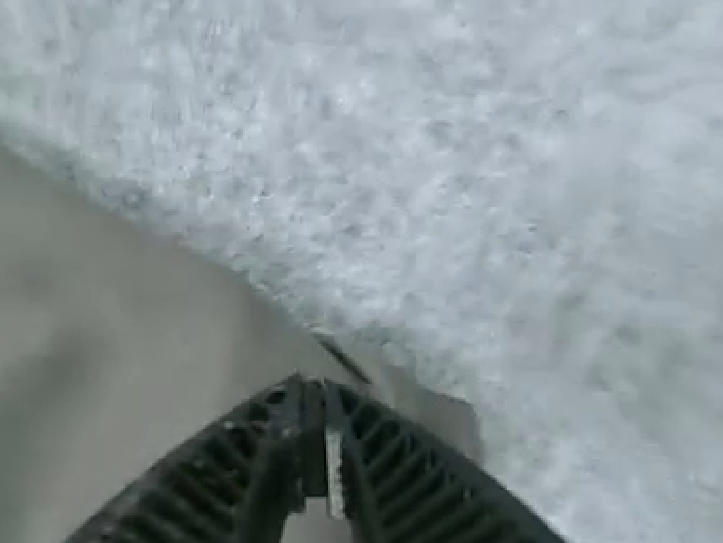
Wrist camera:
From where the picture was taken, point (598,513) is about 7.9 in away.
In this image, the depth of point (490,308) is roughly 7.6 in.
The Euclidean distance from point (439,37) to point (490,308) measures 2.4 in.
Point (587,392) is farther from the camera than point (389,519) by 3.8 in.
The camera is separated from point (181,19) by 7.2 in.
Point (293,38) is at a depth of 7.3 in.
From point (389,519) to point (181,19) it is 4.8 in.
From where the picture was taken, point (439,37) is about 7.3 in away.
